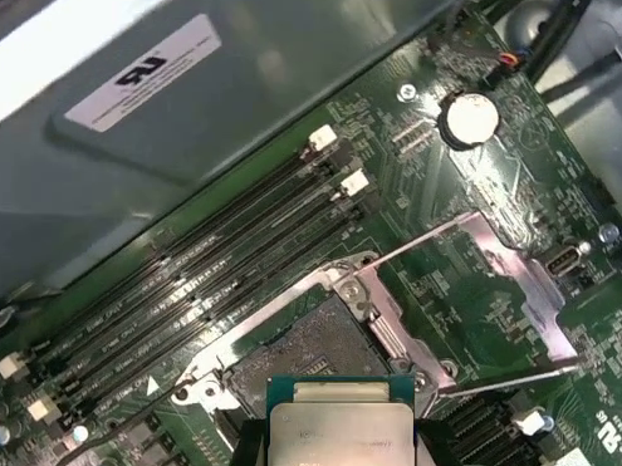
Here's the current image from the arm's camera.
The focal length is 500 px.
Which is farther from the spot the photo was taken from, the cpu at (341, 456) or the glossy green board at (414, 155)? glossy green board
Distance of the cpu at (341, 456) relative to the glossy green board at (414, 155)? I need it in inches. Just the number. 4.7
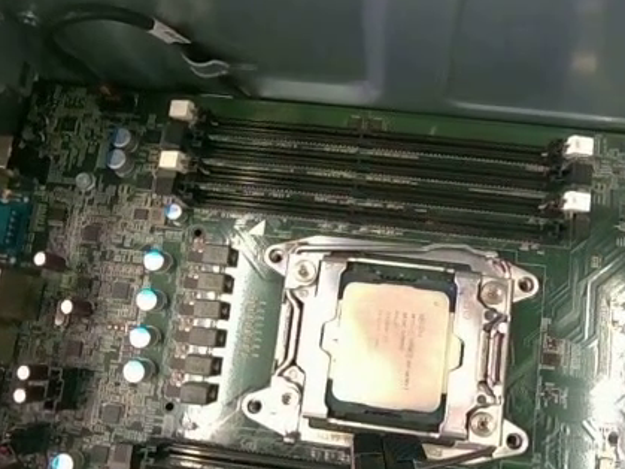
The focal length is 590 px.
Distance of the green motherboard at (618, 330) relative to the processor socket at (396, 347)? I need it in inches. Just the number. 3.3
